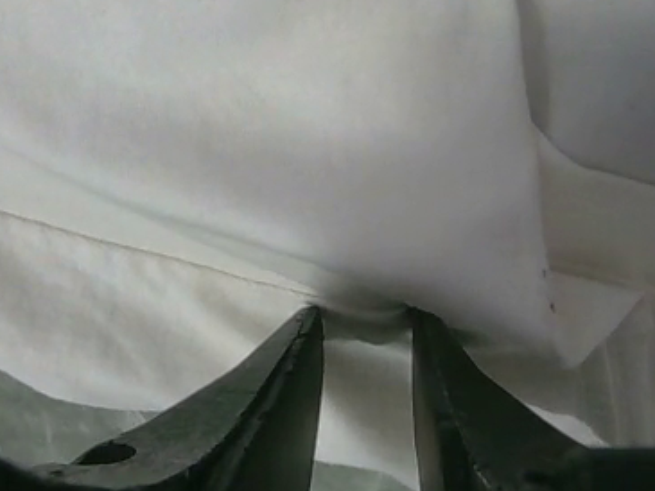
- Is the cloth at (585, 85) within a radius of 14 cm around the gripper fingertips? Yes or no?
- Yes
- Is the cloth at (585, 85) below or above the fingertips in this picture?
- Above
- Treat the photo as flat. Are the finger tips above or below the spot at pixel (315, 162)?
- Below
